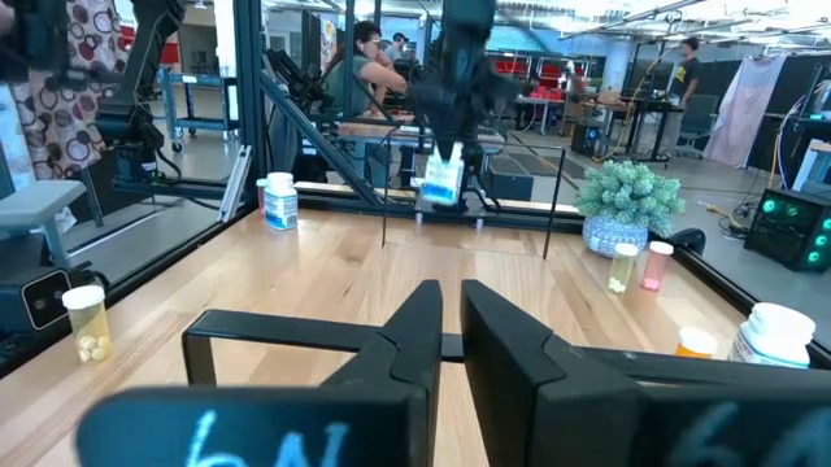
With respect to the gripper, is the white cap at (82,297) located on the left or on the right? left
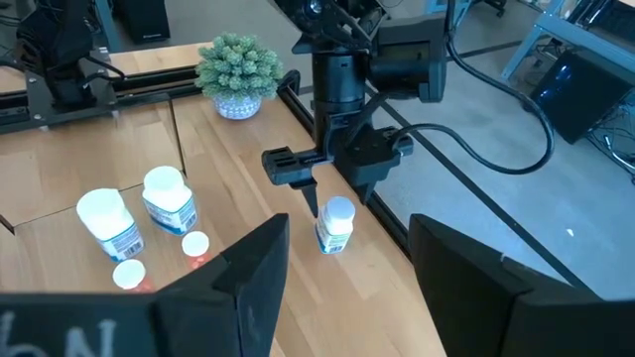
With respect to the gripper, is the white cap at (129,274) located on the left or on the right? left
